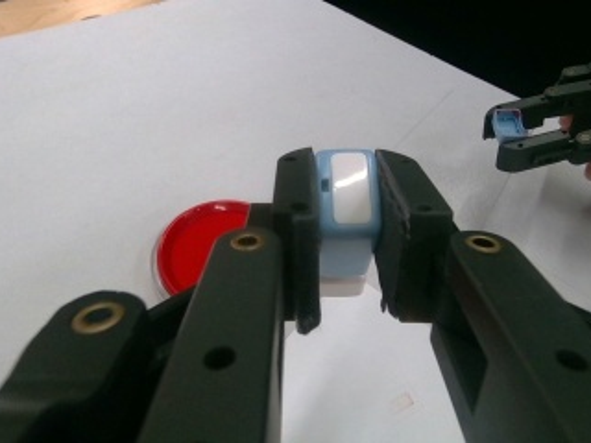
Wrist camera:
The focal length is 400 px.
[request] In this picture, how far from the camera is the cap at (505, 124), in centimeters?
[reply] 25.3 centimeters.
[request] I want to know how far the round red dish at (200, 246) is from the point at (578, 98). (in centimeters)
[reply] 25.8 centimeters.
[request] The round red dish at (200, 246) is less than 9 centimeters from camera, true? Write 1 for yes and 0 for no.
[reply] 0
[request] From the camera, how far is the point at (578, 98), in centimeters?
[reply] 25.3 centimeters.
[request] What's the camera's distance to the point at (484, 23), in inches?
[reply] 23.2 inches.
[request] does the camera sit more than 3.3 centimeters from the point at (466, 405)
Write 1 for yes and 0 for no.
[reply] 1
